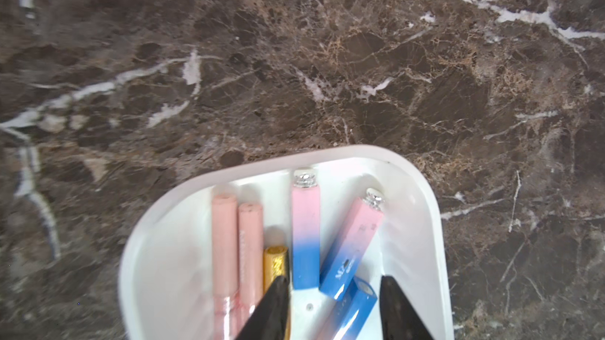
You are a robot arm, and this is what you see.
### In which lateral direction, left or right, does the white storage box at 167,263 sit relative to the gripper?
Left.

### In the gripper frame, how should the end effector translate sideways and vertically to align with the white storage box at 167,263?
Left by 0.094 m, down by 0.028 m.

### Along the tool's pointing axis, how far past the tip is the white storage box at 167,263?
0.034 m.

